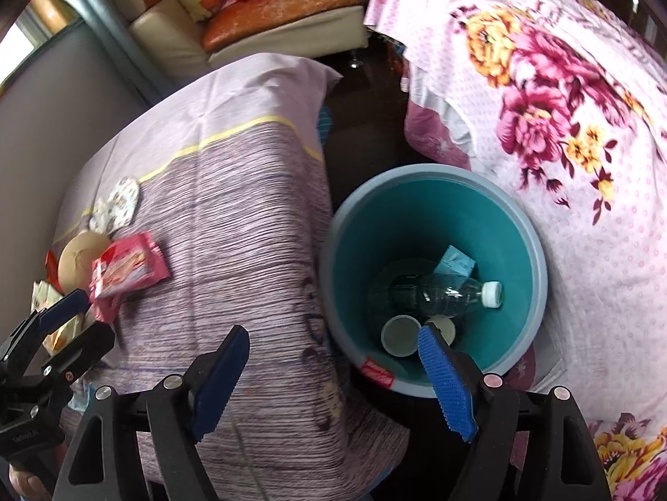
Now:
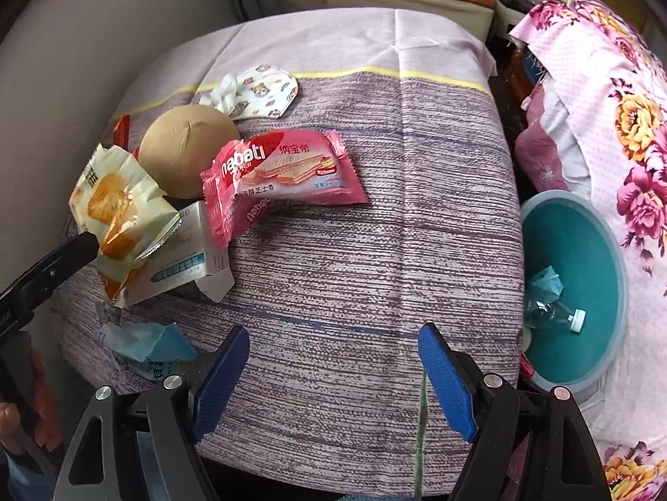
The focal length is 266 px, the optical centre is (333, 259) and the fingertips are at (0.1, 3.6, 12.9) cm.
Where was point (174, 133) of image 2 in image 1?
[69, 263]
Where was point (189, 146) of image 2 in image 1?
[78, 270]
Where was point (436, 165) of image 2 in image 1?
[215, 222]
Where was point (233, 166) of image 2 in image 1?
[94, 280]
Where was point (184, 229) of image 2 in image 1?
[90, 324]
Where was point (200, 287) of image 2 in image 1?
[105, 360]
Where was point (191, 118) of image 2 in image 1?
[76, 249]
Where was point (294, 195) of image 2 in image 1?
[123, 288]
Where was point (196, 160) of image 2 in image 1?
[84, 278]
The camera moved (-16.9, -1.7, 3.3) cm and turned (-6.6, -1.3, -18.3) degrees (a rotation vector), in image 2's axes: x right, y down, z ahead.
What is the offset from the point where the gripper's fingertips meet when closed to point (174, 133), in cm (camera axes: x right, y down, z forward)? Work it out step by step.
Match in image 1: (69, 263)
Lens distortion: too large to triangulate
Depth ≈ 16.6 cm
Right of the camera ≈ -12.7 cm
Down from the camera ≈ -10.1 cm
From the fingertips = (right, down, depth) − fingertips = (-12.7, -10.1, 16.6) − (0.1, 3.6, 12.9) = (-12.8, -13.7, 3.7) cm
Would closing now pinch that exact spot? no
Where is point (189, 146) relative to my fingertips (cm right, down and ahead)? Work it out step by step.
Match in image 1: (78, 270)
Lens distortion: too large to triangulate
Depth ≈ 16.9 cm
Right of the camera ≈ -11.1 cm
Down from the camera ≈ -8.7 cm
From the fingertips = (right, down, depth) − fingertips = (-11.1, -8.7, 16.9) − (0.1, 3.6, 12.9) = (-11.2, -12.3, 4.0) cm
Would closing now pinch that exact spot? no
